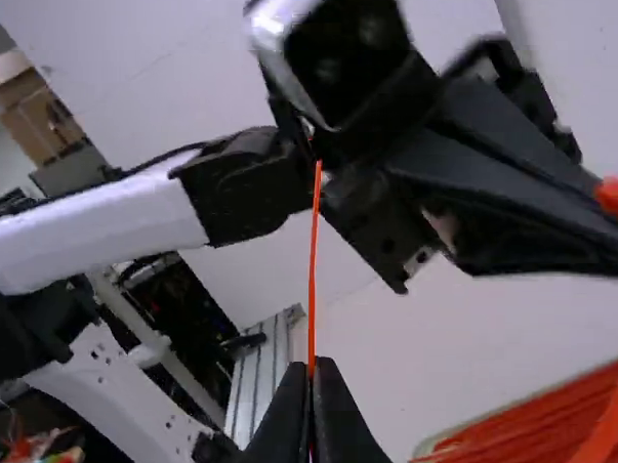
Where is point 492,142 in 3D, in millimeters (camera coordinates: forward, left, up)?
(127, -58, 28)

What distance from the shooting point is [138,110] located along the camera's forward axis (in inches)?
29.51

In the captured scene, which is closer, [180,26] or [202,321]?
[180,26]

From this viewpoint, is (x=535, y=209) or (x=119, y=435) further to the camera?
(x=119, y=435)

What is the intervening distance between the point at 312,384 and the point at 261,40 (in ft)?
0.325

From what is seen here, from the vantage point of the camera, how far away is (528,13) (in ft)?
2.299

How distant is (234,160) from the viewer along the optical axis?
232mm

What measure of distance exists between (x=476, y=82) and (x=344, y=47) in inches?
2.07

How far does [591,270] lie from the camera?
112 mm

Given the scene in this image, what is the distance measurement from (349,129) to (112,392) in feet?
1.113

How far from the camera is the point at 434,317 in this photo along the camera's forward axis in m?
0.704

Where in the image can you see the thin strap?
(314, 262)

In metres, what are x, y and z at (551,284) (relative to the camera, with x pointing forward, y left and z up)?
(0.629, -0.384, -0.083)

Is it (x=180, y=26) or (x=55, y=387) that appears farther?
(x=180, y=26)

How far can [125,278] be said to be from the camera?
177.1cm

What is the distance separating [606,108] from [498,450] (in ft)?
1.818

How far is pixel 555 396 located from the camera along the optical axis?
0.477 meters

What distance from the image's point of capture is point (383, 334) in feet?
2.411
